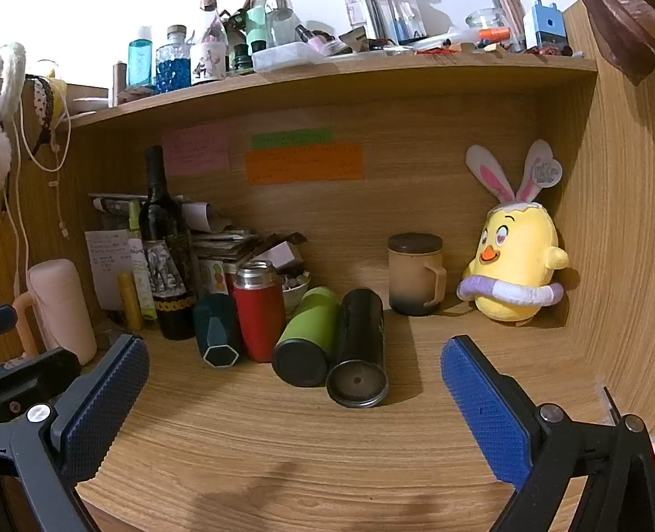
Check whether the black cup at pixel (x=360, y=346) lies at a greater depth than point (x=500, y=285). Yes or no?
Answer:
no
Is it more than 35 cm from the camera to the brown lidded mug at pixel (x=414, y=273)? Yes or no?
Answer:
yes
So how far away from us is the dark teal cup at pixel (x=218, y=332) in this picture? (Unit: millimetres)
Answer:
422 mm
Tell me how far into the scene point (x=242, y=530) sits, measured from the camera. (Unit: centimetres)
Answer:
20.2 cm
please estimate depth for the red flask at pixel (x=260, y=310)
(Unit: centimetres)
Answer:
41.7 cm
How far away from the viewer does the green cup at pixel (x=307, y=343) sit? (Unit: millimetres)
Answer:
371 mm
